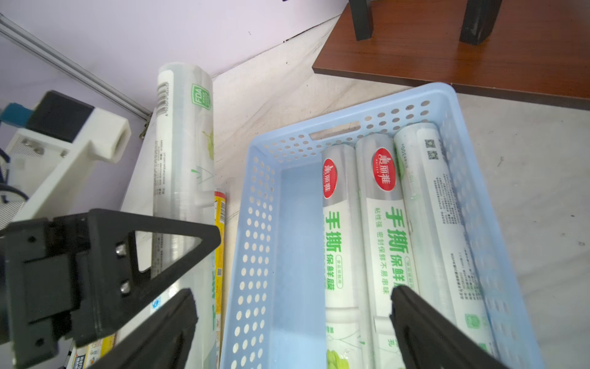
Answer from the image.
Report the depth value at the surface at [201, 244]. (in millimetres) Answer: About 165 millimetres
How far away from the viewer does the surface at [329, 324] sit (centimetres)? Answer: About 21.9 centimetres
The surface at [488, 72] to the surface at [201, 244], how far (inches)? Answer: About 14.8 inches
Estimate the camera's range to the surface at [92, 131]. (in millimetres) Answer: About 158 millimetres
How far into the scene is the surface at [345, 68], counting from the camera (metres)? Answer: About 0.368 metres
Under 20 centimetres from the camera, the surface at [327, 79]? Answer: No
